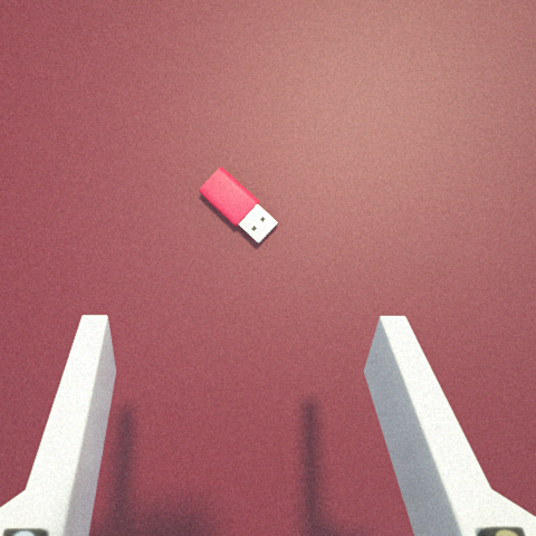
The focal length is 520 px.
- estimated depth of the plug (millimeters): 218
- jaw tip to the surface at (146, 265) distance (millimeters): 109
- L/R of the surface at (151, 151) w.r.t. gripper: left
